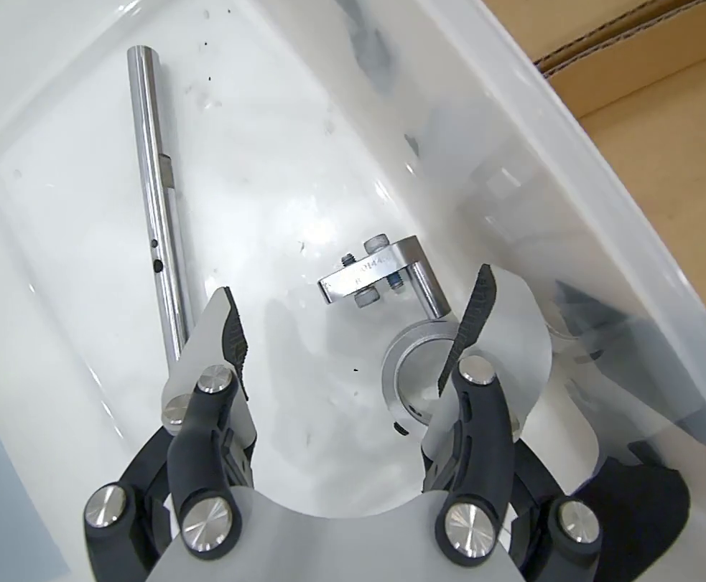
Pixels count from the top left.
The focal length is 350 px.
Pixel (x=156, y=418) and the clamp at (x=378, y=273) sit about 4.9 in from each other.
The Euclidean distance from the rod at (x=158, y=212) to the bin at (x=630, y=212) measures 6.7 in.
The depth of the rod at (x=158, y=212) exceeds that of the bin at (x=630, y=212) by 3.2 in.
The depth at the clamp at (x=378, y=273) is 5.5 in.
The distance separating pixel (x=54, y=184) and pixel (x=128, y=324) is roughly 3.2 in.
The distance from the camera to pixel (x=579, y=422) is 5.5 in.
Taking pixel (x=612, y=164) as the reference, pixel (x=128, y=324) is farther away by 0.9 in.
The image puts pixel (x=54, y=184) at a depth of 6.6 in.
